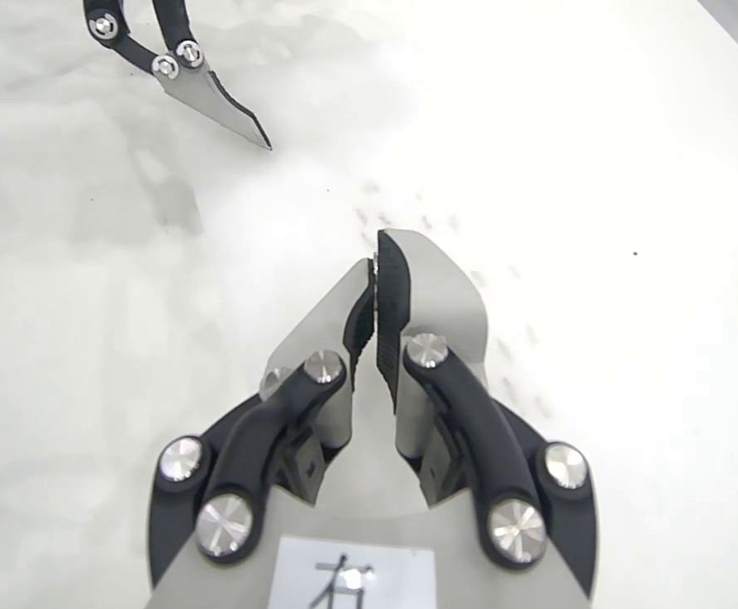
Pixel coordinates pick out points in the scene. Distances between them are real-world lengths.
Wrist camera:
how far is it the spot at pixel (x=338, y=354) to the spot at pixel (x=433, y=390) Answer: 2.1 centimetres
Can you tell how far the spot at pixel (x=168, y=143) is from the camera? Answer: 17.9 centimetres
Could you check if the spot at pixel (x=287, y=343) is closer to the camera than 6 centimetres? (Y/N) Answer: N
